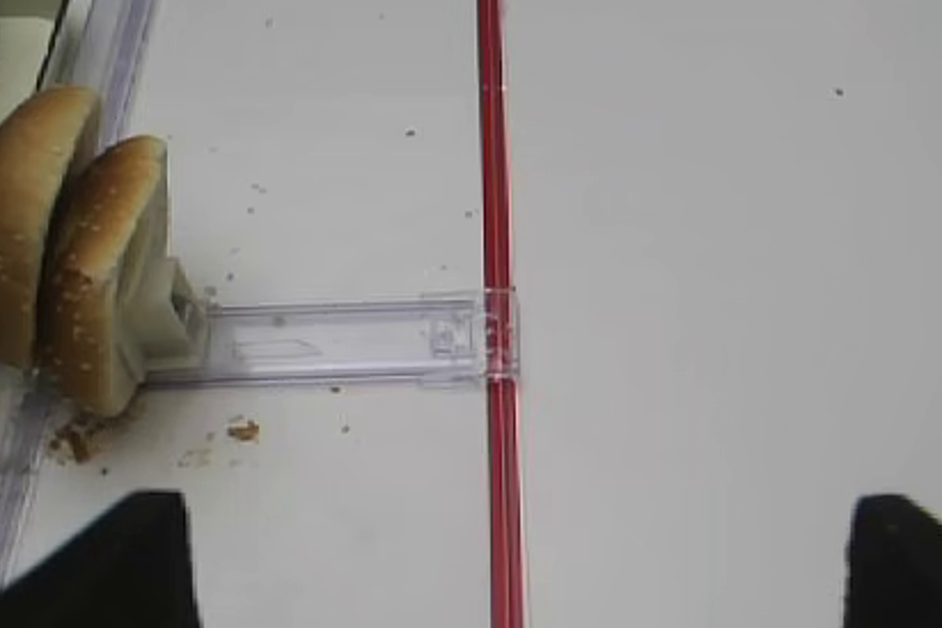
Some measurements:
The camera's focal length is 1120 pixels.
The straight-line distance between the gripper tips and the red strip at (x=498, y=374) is 285 mm.
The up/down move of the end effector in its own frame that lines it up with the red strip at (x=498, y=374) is 110 mm down.
